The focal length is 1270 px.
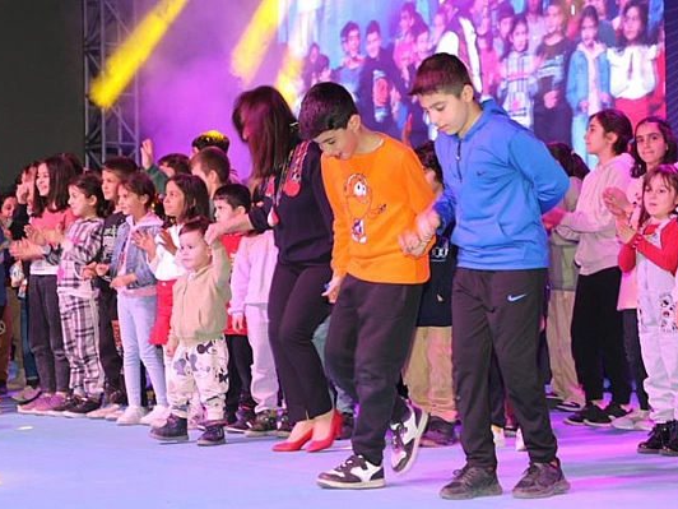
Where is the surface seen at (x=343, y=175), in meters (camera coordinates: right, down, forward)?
(0.02, -0.29, 4.67)

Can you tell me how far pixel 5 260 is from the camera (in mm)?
8918

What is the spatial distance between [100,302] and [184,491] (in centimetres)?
277

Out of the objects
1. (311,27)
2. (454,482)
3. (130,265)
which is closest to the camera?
(454,482)

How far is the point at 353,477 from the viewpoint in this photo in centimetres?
445

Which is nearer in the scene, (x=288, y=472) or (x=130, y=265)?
(x=288, y=472)

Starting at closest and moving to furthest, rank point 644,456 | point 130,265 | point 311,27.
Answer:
point 644,456 < point 130,265 < point 311,27

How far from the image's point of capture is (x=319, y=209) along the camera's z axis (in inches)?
211

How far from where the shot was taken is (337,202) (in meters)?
4.80

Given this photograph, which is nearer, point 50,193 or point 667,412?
point 667,412

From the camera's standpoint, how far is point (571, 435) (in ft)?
19.7

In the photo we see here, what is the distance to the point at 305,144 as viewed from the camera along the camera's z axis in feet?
17.7

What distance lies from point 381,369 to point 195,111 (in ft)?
28.5

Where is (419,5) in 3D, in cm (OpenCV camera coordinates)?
(63, -192, 982)

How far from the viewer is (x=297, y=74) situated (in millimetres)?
11288

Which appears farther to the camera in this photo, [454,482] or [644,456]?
[644,456]

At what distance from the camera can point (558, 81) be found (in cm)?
871

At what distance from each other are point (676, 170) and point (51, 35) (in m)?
9.79

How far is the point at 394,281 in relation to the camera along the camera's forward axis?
14.8 ft

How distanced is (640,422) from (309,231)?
1.98 meters

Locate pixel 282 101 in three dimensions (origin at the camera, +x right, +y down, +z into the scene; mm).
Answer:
(-254, -686, 5712)

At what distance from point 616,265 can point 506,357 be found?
2319 millimetres

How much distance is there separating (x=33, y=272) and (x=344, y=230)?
3.19 meters
